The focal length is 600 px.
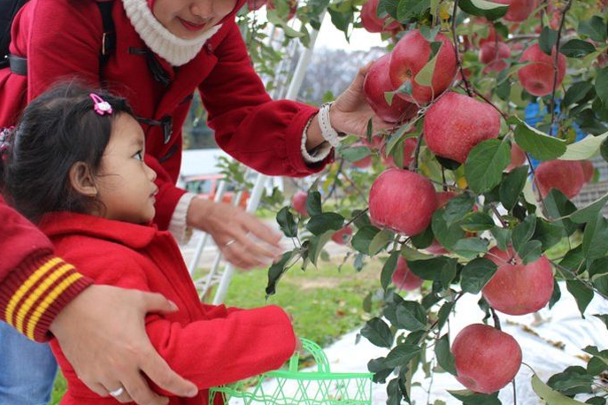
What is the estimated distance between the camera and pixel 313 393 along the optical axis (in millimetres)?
2165

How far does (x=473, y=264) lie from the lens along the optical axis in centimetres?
74

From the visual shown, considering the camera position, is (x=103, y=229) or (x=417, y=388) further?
(x=417, y=388)

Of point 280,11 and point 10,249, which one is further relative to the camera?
point 280,11

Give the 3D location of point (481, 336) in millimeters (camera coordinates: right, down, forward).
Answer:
(268, 202, 906)

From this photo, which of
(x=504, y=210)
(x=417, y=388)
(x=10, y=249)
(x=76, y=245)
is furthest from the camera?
(x=417, y=388)

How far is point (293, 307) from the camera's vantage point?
398 cm

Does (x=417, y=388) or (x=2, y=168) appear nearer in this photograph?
(x=2, y=168)

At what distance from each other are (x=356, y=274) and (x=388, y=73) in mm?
4283

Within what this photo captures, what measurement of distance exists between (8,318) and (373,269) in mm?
4717

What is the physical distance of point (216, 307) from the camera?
3.37 feet

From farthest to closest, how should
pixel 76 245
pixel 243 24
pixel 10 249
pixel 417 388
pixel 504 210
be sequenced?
pixel 417 388
pixel 243 24
pixel 504 210
pixel 76 245
pixel 10 249

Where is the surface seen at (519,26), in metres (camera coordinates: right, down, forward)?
(0.72, -0.59, 2.00)

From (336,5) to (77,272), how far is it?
91cm

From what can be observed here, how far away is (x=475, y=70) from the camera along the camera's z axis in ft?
5.53

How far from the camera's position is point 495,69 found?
5.39ft

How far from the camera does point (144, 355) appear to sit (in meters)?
0.70

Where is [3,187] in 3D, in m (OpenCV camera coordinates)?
(-0.48, -0.02, 0.96)

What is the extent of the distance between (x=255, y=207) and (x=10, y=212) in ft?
4.69

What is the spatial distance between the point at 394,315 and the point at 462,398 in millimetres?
152

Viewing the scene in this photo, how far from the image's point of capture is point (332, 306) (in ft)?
12.8

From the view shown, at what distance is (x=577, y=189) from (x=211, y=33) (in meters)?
0.75

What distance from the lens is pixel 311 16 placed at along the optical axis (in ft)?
4.67
